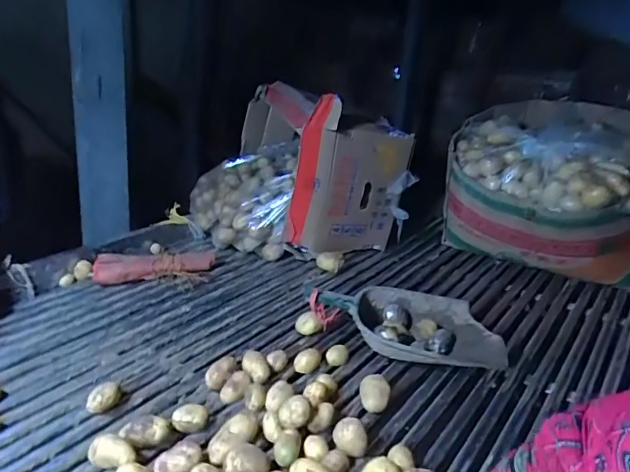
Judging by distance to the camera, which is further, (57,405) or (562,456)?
(57,405)

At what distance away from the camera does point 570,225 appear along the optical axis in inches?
36.86

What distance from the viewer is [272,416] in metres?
0.63

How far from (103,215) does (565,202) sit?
0.96 meters

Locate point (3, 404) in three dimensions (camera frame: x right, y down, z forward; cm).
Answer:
(-42.1, 22.8, 67.0)

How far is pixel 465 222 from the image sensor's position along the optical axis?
1.17 meters

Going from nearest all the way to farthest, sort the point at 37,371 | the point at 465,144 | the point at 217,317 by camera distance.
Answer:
the point at 37,371 → the point at 217,317 → the point at 465,144

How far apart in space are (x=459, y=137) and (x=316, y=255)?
458mm

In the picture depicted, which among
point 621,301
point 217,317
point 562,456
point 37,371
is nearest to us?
point 562,456

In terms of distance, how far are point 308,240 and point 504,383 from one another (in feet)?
1.70

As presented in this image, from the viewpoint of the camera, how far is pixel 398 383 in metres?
0.75

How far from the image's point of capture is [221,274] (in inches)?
41.98

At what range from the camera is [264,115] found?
4.418ft

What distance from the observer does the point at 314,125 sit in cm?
104.4

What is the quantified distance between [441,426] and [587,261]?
567 millimetres

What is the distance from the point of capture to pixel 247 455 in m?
0.56

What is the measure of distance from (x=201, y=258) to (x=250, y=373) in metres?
0.43

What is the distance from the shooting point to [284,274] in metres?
1.09

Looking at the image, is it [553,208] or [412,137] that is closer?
[553,208]

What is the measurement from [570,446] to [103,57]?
3.422ft

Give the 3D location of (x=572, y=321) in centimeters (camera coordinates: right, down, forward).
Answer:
(49.3, 16.4, 94.9)

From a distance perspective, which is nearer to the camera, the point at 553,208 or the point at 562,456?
the point at 562,456

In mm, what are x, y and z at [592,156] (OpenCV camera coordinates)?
(551, -157, 985)
